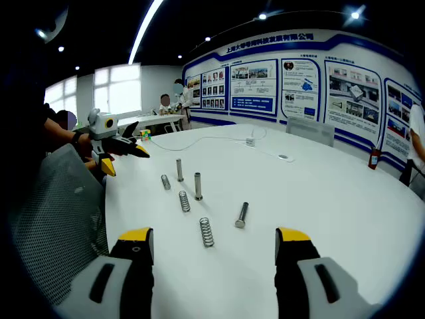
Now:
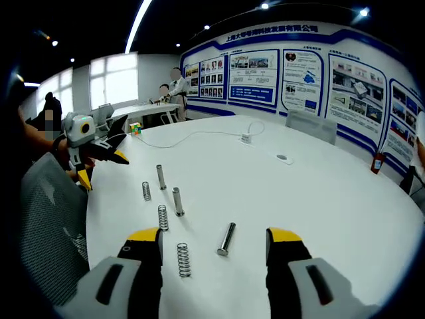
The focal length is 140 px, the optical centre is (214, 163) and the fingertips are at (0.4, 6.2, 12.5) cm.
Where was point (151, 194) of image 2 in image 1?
[170, 184]
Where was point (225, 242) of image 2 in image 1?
[241, 215]
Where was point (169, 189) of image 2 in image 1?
[188, 179]
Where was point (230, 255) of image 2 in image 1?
[246, 227]
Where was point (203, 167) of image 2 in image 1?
[215, 164]
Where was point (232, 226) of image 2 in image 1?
[246, 205]
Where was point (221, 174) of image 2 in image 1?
[231, 169]
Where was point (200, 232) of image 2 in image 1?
[217, 212]
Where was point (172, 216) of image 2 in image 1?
[192, 200]
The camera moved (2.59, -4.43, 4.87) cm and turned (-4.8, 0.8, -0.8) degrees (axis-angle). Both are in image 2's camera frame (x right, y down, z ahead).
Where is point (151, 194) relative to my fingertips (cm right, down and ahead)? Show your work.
In image 1: (170, 184)
Lens distortion: too large to triangulate
Depth ≈ 28.0 cm
Right of the camera ≈ -14.0 cm
Down from the camera ≈ 6.7 cm
Offset = (right, down, depth) - fingertips = (-14.0, 6.7, 28.0) - (0.4, 6.2, 12.5) = (-14.4, 0.5, 15.5) cm
Between the fingers? no
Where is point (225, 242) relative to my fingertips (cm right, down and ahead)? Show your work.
In image 1: (241, 215)
Lens distortion: too large to triangulate
Depth ≈ 18.0 cm
Right of the camera ≈ 1.5 cm
Down from the camera ≈ 11.3 cm
Offset = (right, down, depth) - fingertips = (1.5, 11.3, 18.0) - (0.4, 6.2, 12.5) = (1.1, 5.1, 5.5) cm
Between the fingers? no
